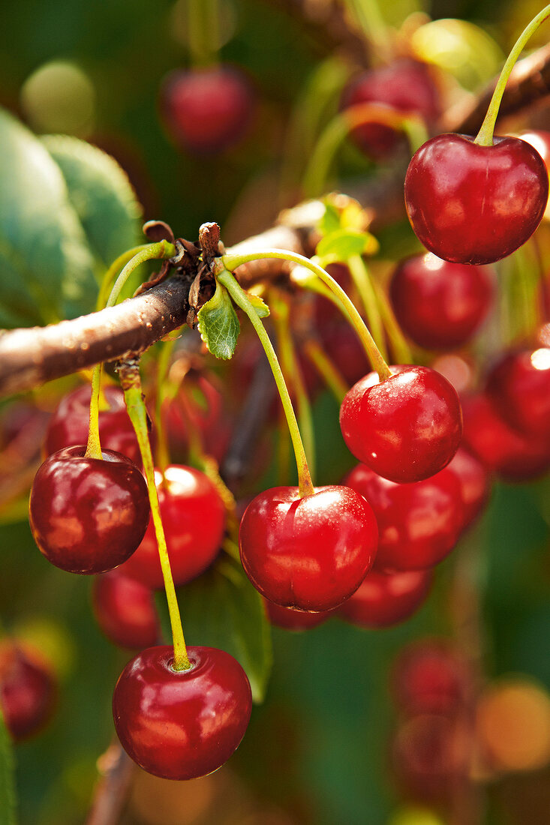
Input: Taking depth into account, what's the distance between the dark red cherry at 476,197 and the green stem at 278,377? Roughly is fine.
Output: Roughly 39 millimetres.
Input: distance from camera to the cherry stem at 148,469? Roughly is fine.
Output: Roughly 166 millimetres.
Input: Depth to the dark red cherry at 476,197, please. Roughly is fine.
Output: Roughly 160 millimetres.
